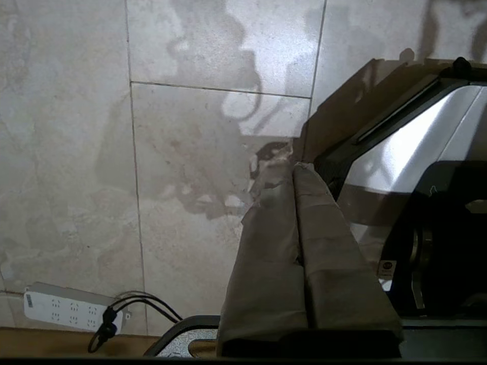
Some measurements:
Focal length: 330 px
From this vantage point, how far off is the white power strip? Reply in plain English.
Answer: 782 mm or so.
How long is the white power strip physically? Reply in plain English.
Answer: It's 190 mm long.
